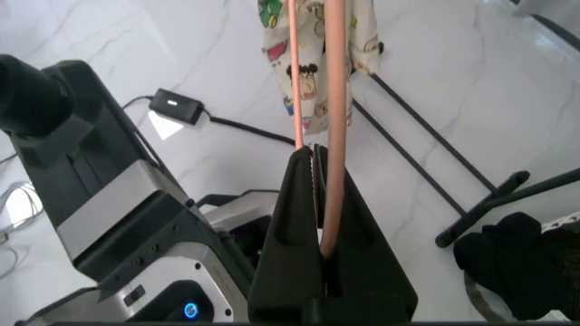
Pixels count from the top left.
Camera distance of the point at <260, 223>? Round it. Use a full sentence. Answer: The point at <260, 223> sits 81 centimetres from the camera.
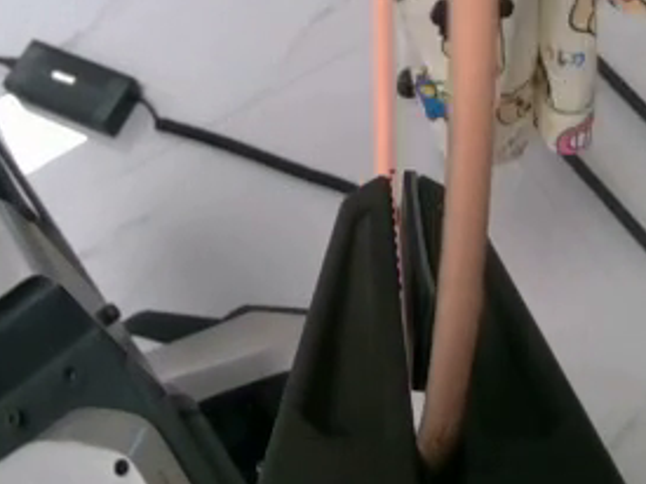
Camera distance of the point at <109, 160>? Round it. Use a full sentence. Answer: The point at <109, 160> sits 121 centimetres from the camera.
